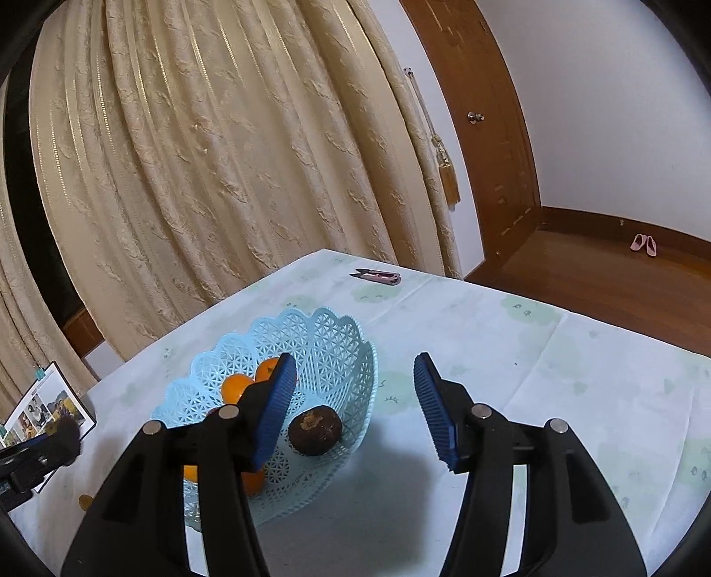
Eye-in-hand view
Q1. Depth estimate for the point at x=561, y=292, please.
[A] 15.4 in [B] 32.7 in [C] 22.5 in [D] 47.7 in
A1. D

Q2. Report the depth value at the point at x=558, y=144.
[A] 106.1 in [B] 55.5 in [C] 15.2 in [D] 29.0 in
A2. B

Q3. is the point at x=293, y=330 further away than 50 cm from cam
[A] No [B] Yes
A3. A

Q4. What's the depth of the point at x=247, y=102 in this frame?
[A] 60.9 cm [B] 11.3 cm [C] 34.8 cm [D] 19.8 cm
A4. A

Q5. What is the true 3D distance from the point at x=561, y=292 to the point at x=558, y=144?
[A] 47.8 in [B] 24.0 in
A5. A

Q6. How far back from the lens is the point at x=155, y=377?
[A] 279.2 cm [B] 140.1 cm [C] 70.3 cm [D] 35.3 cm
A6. D

